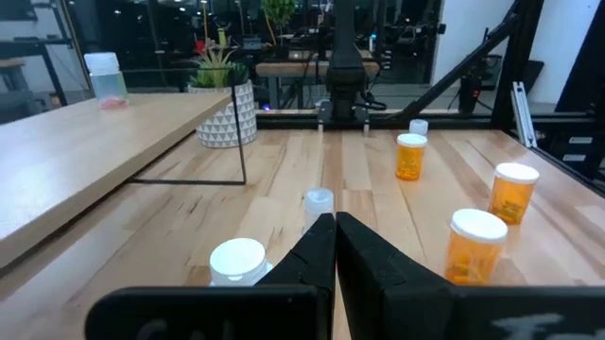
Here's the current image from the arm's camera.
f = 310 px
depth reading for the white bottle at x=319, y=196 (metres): 0.339
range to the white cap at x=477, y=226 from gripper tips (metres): 0.213
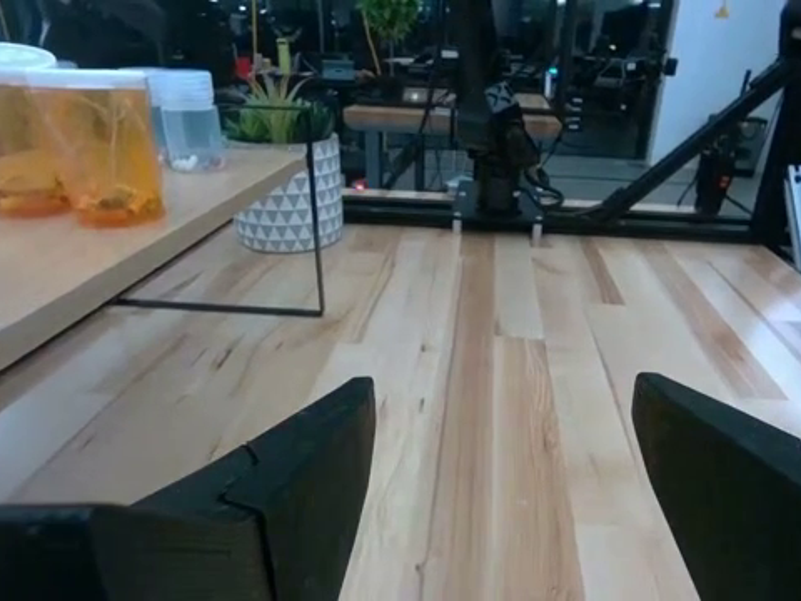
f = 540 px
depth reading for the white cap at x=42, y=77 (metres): 0.225
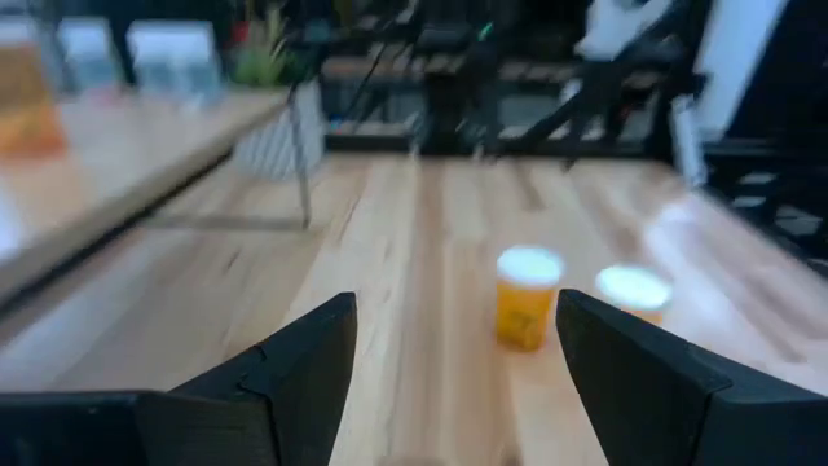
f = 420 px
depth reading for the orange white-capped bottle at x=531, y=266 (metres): 0.293
